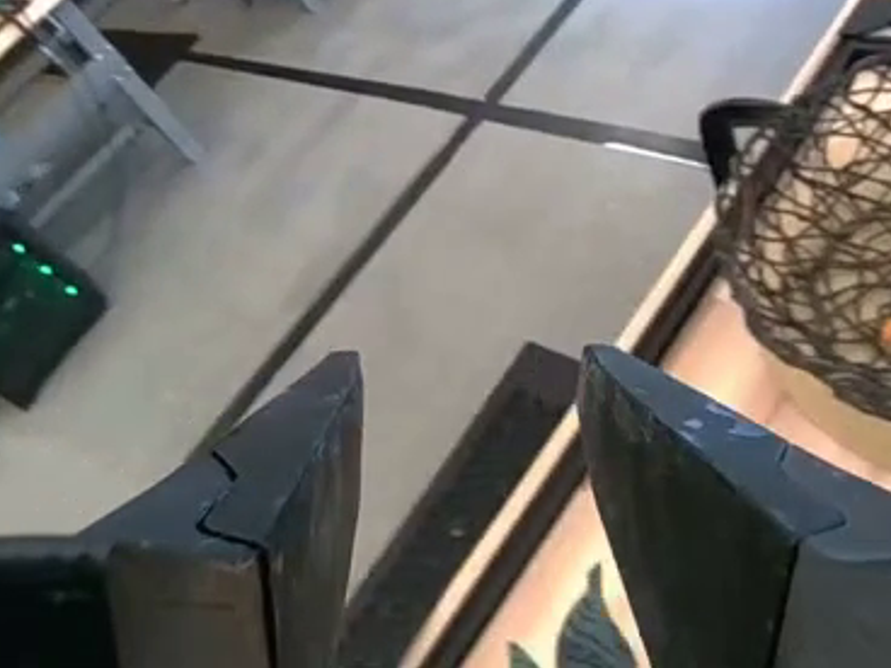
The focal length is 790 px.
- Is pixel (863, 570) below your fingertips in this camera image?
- Yes.
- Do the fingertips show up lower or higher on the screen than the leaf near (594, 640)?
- The fingertips are higher in the picture.
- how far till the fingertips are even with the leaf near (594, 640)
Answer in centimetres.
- 19.2 cm.
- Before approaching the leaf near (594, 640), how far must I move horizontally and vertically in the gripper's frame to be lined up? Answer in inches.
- You'd move 3.3 in right and 9.9 in down.
